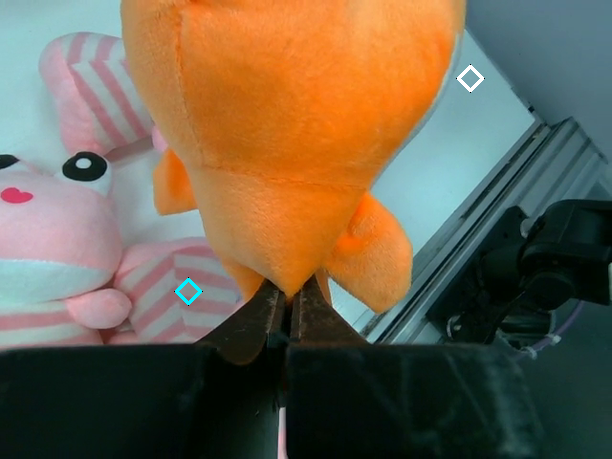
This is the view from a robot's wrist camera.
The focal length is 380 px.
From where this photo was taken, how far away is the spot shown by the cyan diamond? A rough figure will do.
0.25 meters
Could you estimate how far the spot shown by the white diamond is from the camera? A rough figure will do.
0.50 meters
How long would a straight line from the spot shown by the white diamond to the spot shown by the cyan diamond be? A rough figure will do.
0.46 meters
